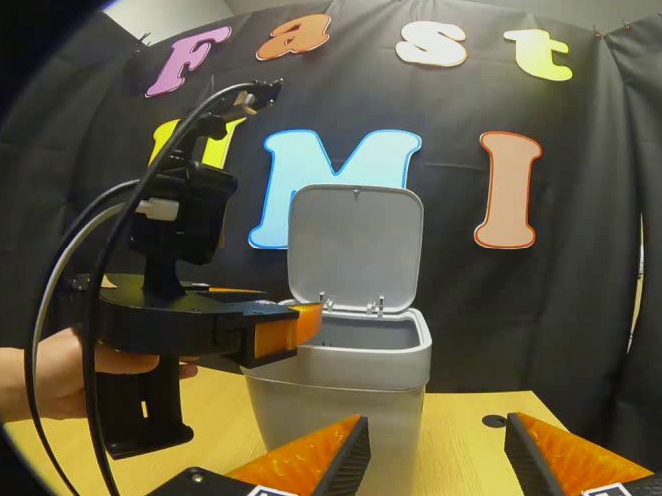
Operator: Let me know the depth of point column 568, row 206.
Robot: Approximately 0.571m.
Operator: Range to point column 362, row 76?
Robot: Point column 362, row 76 sits about 0.680m away.
Operator: Could you tell me how far apart point column 609, row 442 and point column 489, row 229 really are?
Robot: ~0.694m
Operator: How much distance separates the camera from point column 599, row 393?
Robot: I'd say 0.503m.
Operator: Give an estimate of the distance between point column 599, row 393 and point column 568, row 206.
Robot: ~0.566m
Operator: How far back from the lens is point column 489, row 229?
Robot: Point column 489, row 229 sits about 0.605m away.
Operator: Point column 626, row 78 is it farther from camera than point column 609, row 442? Write 1 for yes and 0 for no.
Robot: 1
Operator: the depth at point column 328, row 174?
Robot: The camera is 0.661m from point column 328, row 174.
